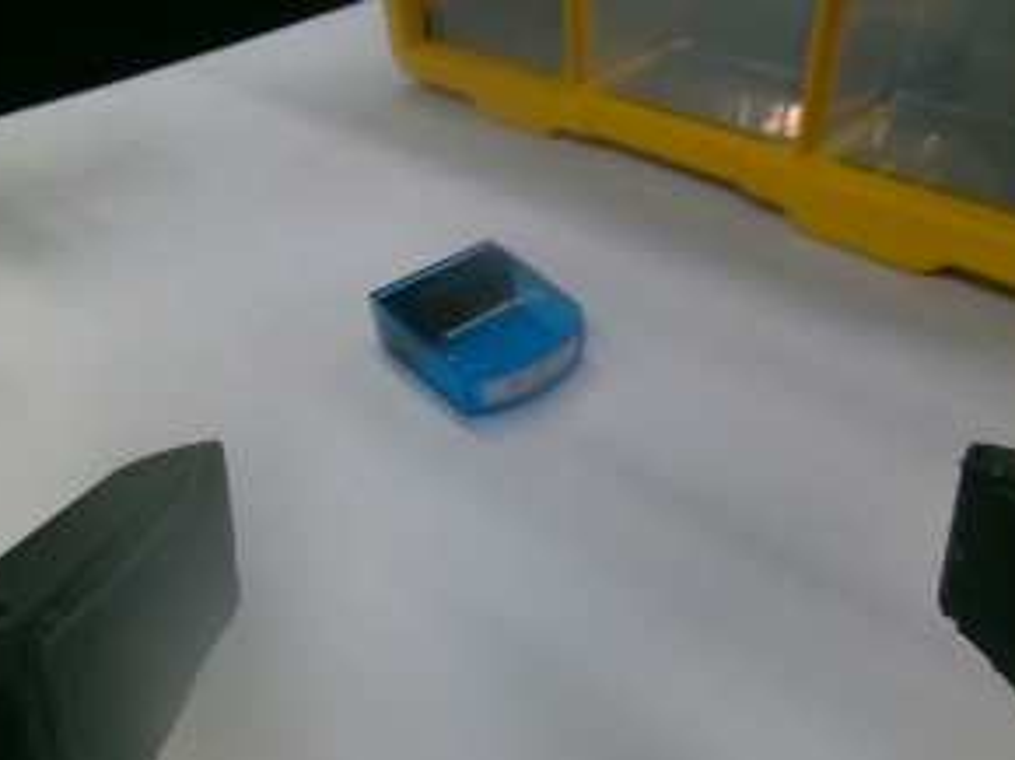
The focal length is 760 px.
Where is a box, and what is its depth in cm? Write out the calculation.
Pixel: (477, 327)
Edges: (408, 368), (562, 291)
Apparent span = √((562 - 408)² + (368 - 291)²) = 172 px
Real span ≈ 5.5 cm
Depth = focal length × real span / apparent span = 760 × 5.5 / 172 = 24.3 cm
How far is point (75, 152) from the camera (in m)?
0.410
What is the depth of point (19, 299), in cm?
30.4
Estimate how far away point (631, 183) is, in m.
0.335
